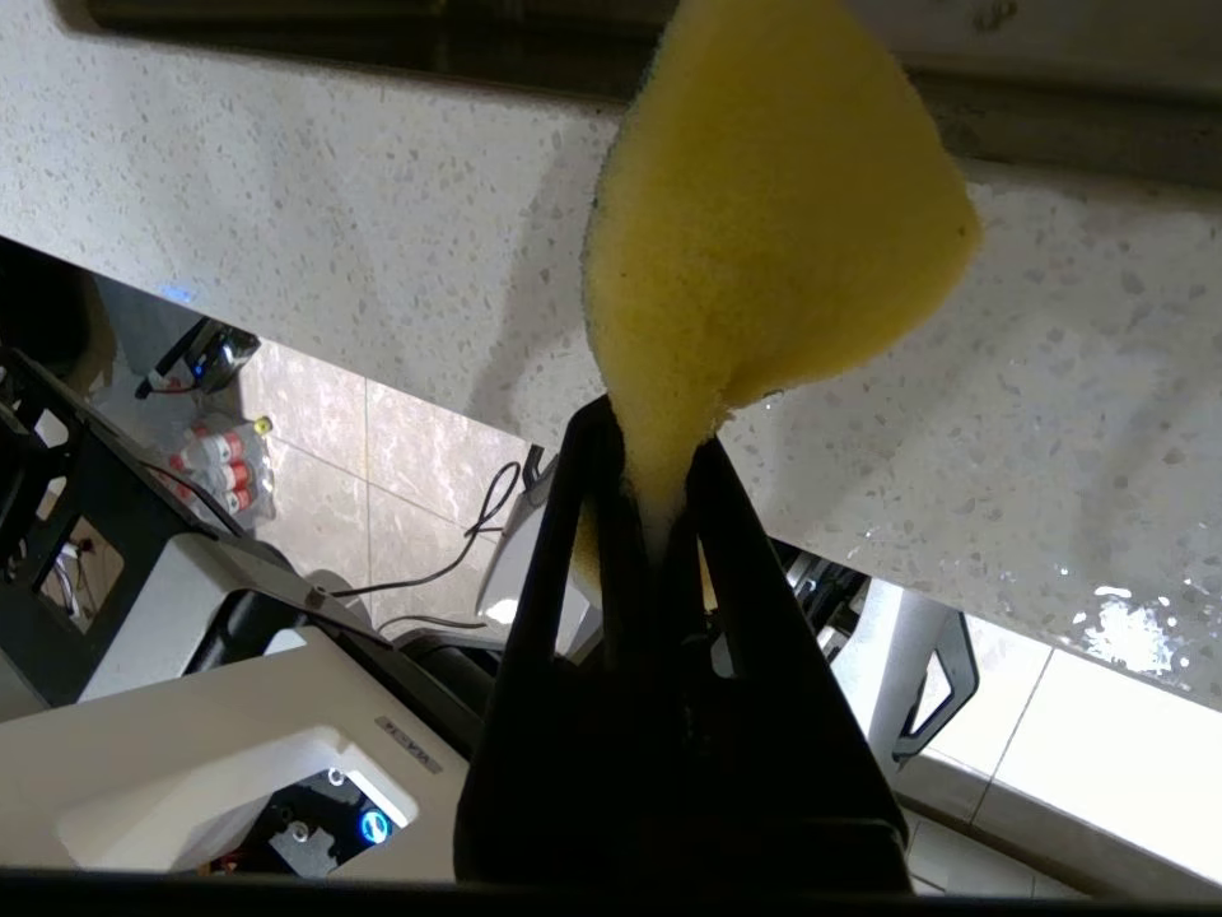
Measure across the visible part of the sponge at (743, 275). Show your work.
Real size ≈ 4.1 cm
Edges: (620, 137), (832, 375)
Size in the image = √((832 − 620)² + (375 − 137)²) = 319 px
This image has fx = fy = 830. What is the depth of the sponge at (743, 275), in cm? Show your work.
Distance = focal length × real size ÷ size in the image = 830 × 4.1 ÷ 319 = 10.7 cm
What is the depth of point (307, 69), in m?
0.26
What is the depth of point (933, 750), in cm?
116.7
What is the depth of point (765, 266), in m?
0.10
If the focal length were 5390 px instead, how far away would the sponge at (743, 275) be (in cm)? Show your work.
Distance = focal length × real size ÷ size in the image = 5390 × 4.1 ÷ 319 = 69.3 cm
